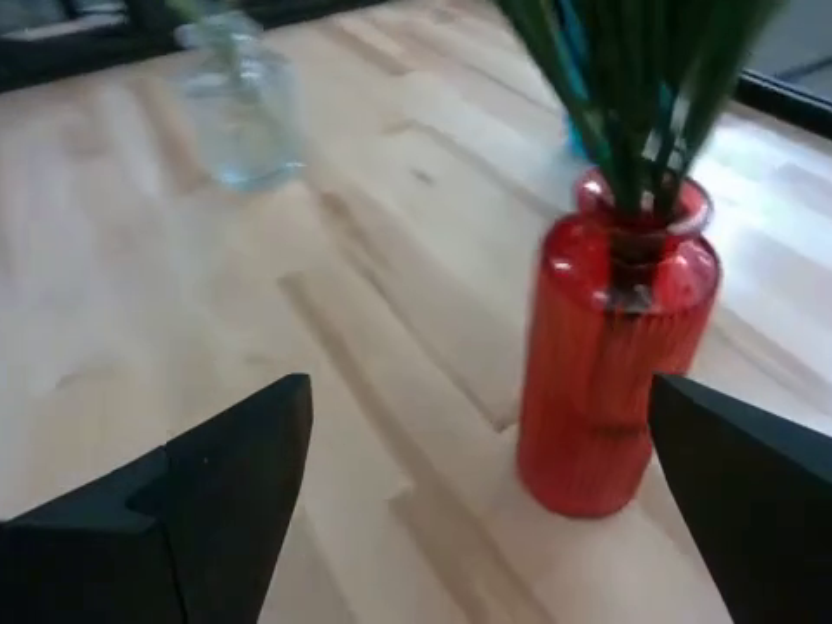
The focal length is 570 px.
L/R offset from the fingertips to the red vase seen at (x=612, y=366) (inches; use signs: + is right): 1.5
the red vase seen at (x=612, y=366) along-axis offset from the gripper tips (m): 0.052
